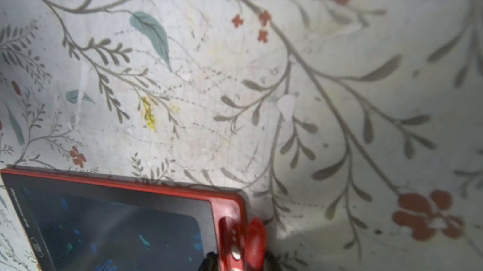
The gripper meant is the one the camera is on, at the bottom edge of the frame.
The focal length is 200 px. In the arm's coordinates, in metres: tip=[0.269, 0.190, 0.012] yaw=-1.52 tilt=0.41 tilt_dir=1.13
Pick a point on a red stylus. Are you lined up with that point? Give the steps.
Red stylus: pixel (255, 244)
Going straight down, the gripper lands at: (242, 264)
Error right in the image ≈ 0.007 m
Error up in the image ≈ 0.016 m
Image right, in the arm's axes = (cos(yaw), sin(yaw)) = (cos(-1.52), sin(-1.52)) = (0.051, -0.999)
Image up, in the arm's axes = (-sin(yaw), cos(yaw)) = (0.999, 0.051)
Move = error right · image right + error up · image up = 0.007 · (0.051, -0.999) + 0.016 · (0.999, 0.051) = (0.016, -0.006) m
New position = tip + move = (0.269, 0.190) + (0.016, -0.006) = (0.285, 0.184) m
Length of the move = √(0.016² + (-0.006)²) = 0.017 m
Lined up (within 0.02 m)? 0.017 < 0.02, so yes
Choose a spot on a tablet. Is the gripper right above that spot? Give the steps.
Tablet: pixel (123, 239)
Going straight down, the gripper lands at: (242, 264)
Error right in the image ≈ -0.083 m
Error up in the image ≈ -0.012 m, after correcting for the viewing angle (in raw pixels, the point is above the landing spot)
Image right, in the arm's axes = (cos(yaw), sin(yaw)) = (cos(-1.52), sin(-1.52)) = (0.051, -0.999)
Image up, in the arm's axes = (-sin(yaw), cos(yaw)) = (0.999, 0.051)
Move = error right · image right + error up · image up = -0.083 · (0.051, -0.999) + (-0.012) · (0.999, 0.051) = (-0.016, 0.082) m
New position = tip + move = (0.269, 0.190) + (-0.016, 0.082) = (0.253, 0.272) m
Length of the move = √((-0.016)² + 0.082²) = 0.084 m
Lined up (within 0.02 m)? 0.084 ≥ 0.02, so no
